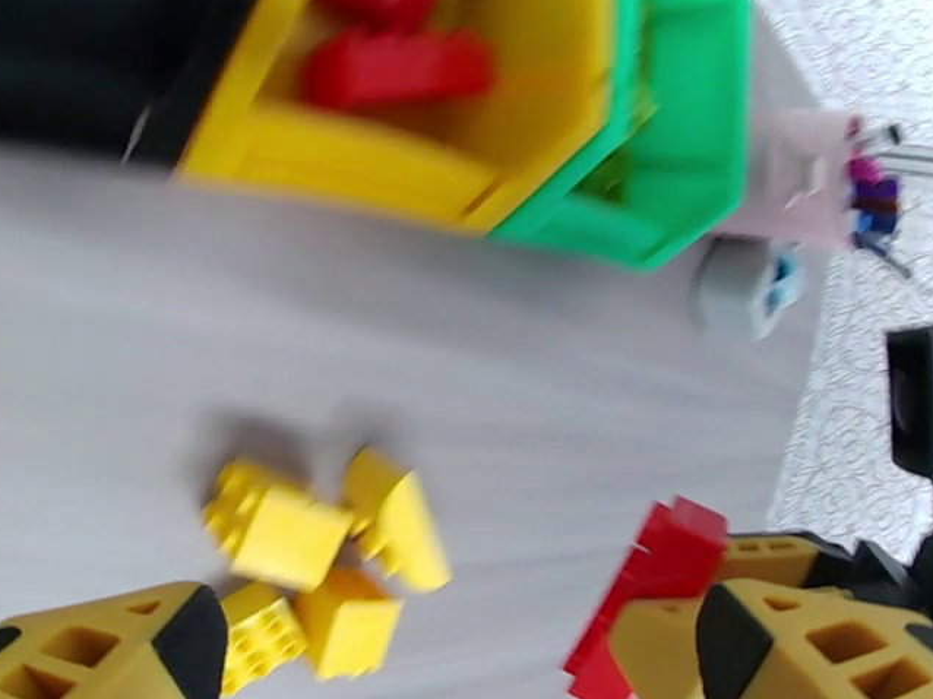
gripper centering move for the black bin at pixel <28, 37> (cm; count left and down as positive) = [+13.1, -10.4]
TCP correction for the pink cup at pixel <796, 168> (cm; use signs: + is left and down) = [-21.2, -3.1]
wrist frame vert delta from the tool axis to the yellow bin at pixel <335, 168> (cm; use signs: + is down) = -4.7
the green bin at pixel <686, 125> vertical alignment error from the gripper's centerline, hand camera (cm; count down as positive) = -5.0
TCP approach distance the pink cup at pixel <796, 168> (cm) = 26.3
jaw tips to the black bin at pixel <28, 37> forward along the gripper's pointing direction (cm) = 11.0
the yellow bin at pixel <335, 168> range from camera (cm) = 17.9
